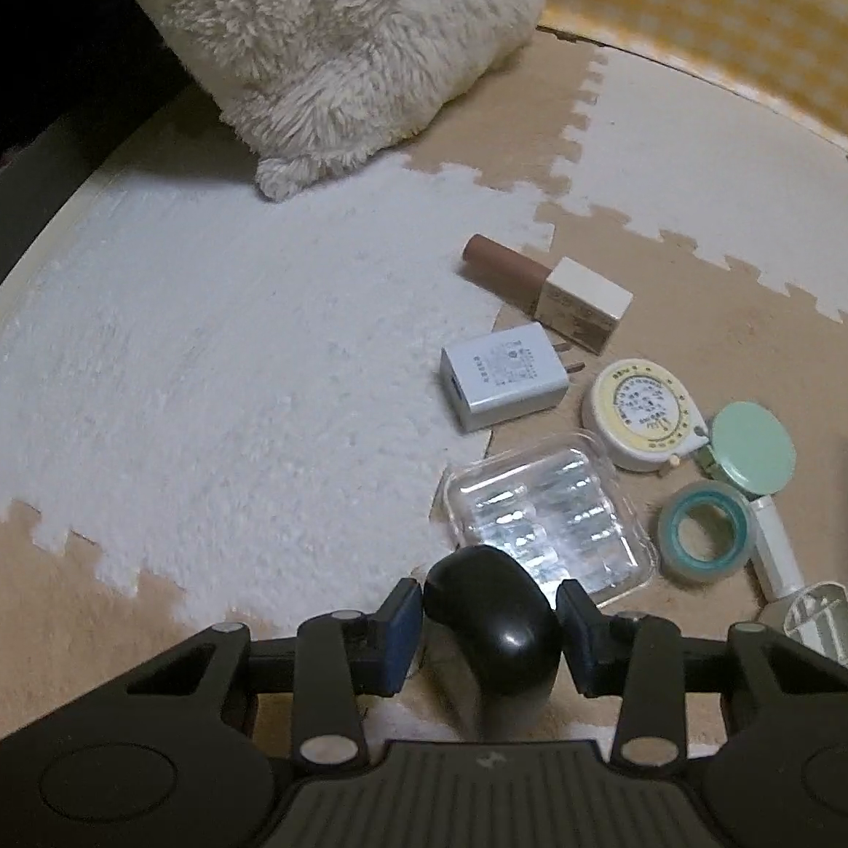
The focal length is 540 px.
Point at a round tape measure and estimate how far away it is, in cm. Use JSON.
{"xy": [644, 408], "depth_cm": 23.4}
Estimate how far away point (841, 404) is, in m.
0.277
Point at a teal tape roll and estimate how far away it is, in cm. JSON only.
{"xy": [706, 528], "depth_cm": 23.4}
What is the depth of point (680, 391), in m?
0.241
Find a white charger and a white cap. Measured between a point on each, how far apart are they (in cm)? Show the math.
White charger: pixel (506, 375), depth ≈ 22.5 cm
White cap: pixel (549, 284), depth ≈ 24.1 cm
Difference across the image ≈ 5.1 cm
Depth difference = 24.1 - 22.5 = 1.6 cm
Straight-line distance = √(difference across the image² + depth difference²) = √(5.1² + 1.6²) = 5.3 cm
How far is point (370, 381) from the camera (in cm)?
24.1
